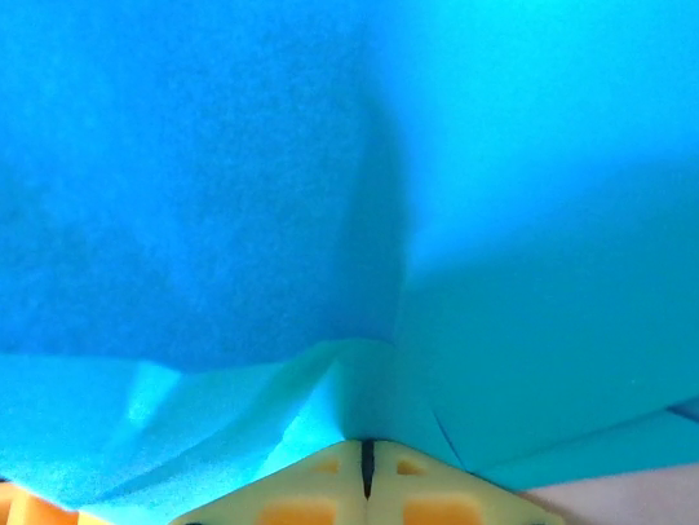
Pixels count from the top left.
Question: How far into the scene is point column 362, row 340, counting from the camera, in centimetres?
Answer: 7.4

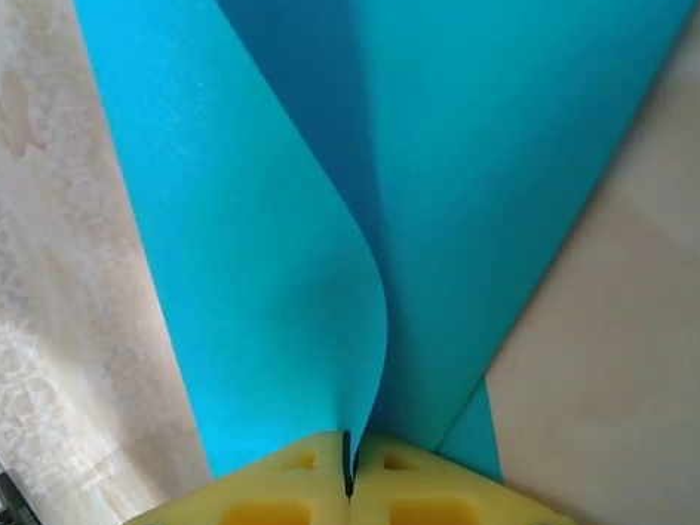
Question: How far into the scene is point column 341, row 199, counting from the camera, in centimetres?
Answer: 7.7

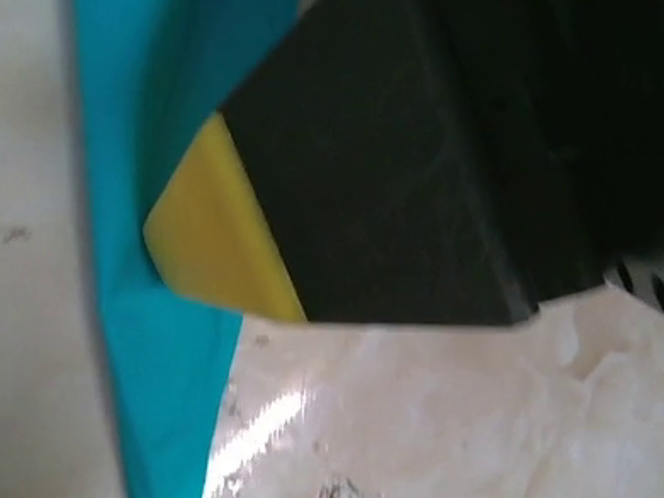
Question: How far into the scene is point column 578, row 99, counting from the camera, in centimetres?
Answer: 9.8

